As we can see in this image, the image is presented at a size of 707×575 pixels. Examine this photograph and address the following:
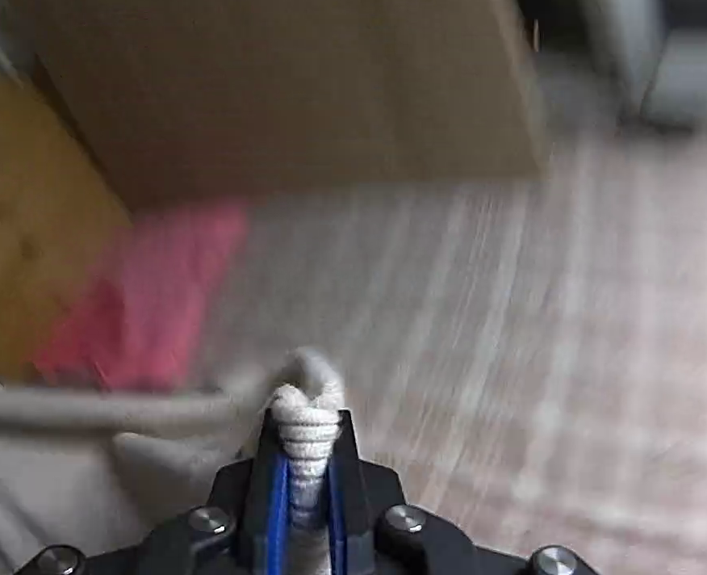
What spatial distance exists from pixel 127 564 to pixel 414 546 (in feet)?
0.149

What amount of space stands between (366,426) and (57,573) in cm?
24.0

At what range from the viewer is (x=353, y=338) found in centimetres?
33.7

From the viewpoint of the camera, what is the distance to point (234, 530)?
7.2 cm

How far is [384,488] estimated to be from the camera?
0.088 m

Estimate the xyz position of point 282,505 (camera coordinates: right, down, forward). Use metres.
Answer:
(-0.012, 0.039, 0.081)

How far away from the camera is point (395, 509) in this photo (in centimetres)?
7.6

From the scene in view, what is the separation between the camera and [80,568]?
0.192 ft

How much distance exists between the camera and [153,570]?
0.058m

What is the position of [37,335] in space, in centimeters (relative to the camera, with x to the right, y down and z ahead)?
(-41.2, 6.3, 55.4)

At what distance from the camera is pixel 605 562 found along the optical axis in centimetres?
18.0

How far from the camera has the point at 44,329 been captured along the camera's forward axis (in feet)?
1.842

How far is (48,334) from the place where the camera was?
1.849ft

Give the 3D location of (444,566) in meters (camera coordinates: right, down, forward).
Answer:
(0.014, 0.039, 0.062)

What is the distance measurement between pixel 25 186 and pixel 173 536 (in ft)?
2.177
